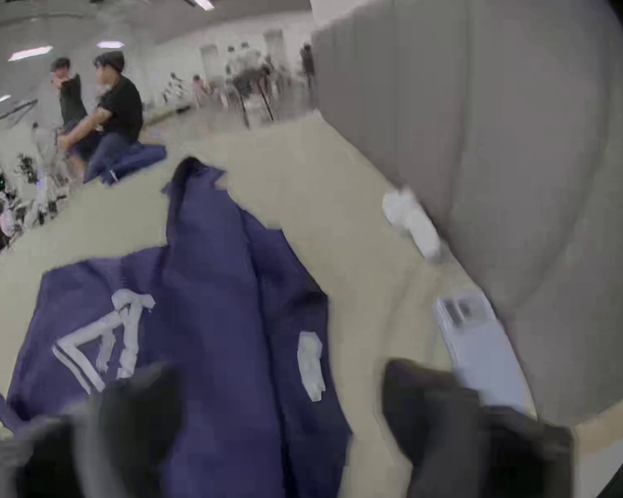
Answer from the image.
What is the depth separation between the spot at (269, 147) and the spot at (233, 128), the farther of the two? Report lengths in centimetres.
Approximately 252.3 cm
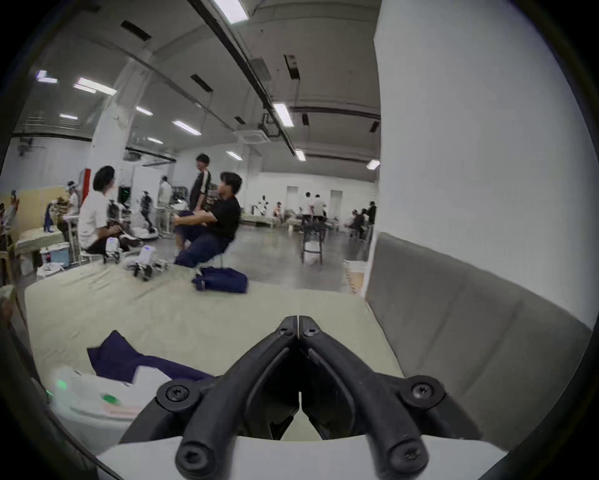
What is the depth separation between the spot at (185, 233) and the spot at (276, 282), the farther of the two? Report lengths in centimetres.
Approximately 80.5 cm
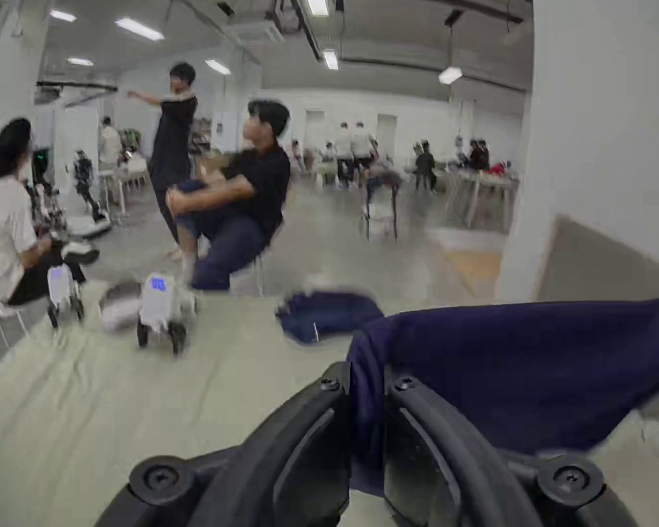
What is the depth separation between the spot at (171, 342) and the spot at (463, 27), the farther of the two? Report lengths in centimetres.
Approximately 463.4 cm
